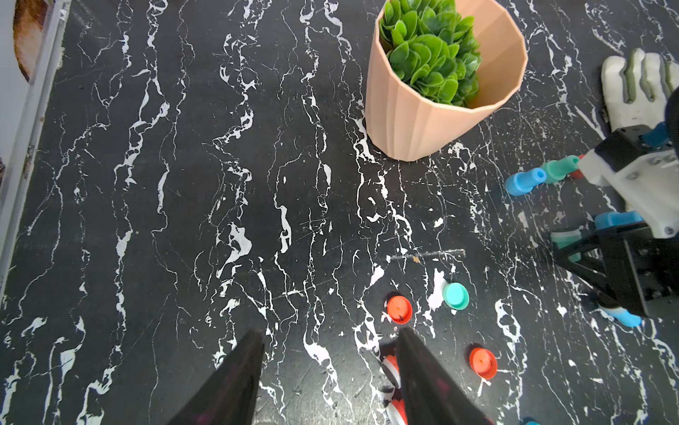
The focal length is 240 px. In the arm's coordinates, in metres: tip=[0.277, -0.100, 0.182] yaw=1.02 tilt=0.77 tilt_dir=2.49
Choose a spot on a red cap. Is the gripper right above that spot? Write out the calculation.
Red cap: at (399, 309)
Where the gripper would land: (317, 307)
Offset right in the picture ≈ 0.089 m
Offset up in the picture ≈ -0.003 m
Picture right, in the arm's axes = (cos(yaw), sin(yaw)) = (cos(1.02), sin(1.02)) = (0.523, 0.852)
Picture up, in the arm's axes = (-sin(yaw), cos(yaw)) = (-0.852, 0.523)
Move = offset right * picture right + offset up * picture up = 0.089 * (0.523, 0.852) + (-0.003) * (-0.852, 0.523) = (0.049, 0.074) m
Target = tip + move = (0.277, -0.100) + (0.049, 0.074) = (0.326, -0.026) m
Distance to move = sqrt(0.049^2 + 0.074^2) = 0.089 m
Lined up (within 0.02 m)? 0.089 >= 0.02, so no
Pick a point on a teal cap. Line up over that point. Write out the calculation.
Teal cap: at (456, 295)
Where the gripper would land: (317, 307)
Offset right in the picture ≈ 0.154 m
Offset up in the picture ≈ 0.010 m
Picture right, in the arm's axes = (cos(yaw), sin(yaw)) = (cos(1.02), sin(1.02)) = (0.523, 0.852)
Picture up, in the arm's axes = (-sin(yaw), cos(yaw)) = (-0.852, 0.523)
Move = offset right * picture right + offset up * picture up = 0.154 * (0.523, 0.852) + 0.010 * (-0.852, 0.523) = (0.072, 0.136) m
Target = tip + move = (0.277, -0.100) + (0.072, 0.136) = (0.349, 0.036) m
Distance to move = sqrt(0.072^2 + 0.136^2) = 0.154 m
Lined up before the move (within 0.02 m)? 0.154 >= 0.02, so no
